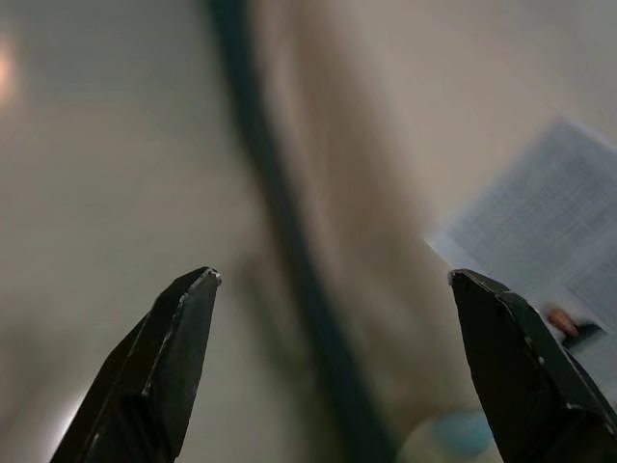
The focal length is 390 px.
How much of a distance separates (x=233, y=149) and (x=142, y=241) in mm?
274

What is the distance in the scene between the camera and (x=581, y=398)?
0.217 feet

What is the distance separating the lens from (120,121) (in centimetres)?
82.3

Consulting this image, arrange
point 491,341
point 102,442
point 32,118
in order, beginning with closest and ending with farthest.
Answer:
point 102,442, point 491,341, point 32,118

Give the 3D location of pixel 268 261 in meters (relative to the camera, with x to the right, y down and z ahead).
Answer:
(-0.089, 0.064, 0.831)

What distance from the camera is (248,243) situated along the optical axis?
84.1 cm

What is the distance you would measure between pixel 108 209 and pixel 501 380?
0.851 metres

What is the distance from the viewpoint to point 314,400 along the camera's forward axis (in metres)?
0.817

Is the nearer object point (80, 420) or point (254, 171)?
point (80, 420)

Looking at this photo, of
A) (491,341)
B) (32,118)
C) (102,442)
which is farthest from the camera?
(32,118)

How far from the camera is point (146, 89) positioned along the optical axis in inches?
33.08

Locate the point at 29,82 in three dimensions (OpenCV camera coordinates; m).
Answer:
(-0.571, -0.302, 0.802)

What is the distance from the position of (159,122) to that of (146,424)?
862mm

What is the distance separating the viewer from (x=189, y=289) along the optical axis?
0.090 metres

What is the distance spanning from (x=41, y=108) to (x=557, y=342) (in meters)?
0.978

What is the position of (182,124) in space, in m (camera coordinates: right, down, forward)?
(-0.275, -0.228, 0.849)

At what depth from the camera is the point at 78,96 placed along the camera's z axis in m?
0.816

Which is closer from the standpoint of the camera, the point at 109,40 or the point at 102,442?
the point at 102,442

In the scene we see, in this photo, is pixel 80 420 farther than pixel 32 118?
No

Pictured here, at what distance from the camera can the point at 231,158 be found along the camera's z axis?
0.854 m

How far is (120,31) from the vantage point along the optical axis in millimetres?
844

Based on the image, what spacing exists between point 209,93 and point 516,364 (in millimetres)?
903

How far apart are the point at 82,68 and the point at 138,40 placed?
0.131 meters
